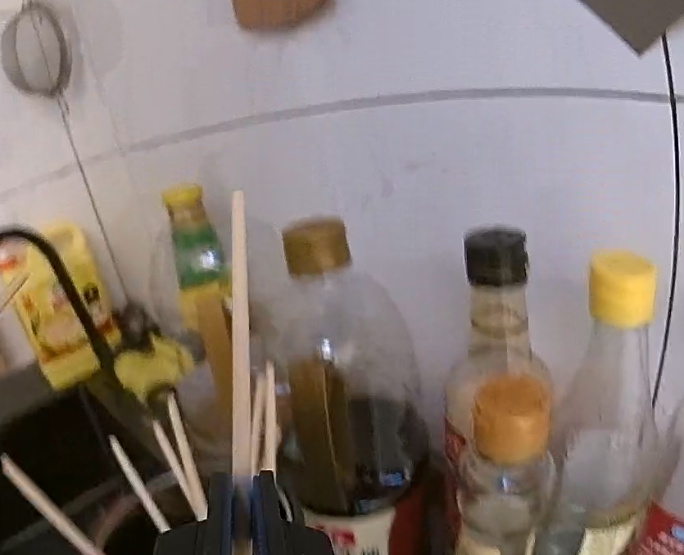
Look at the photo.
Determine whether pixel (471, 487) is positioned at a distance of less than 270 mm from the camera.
yes

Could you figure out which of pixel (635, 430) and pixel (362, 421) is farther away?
Pixel (362, 421) is more distant.

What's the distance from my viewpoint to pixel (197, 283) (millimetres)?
445 mm from the camera.

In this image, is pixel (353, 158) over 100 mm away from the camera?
yes

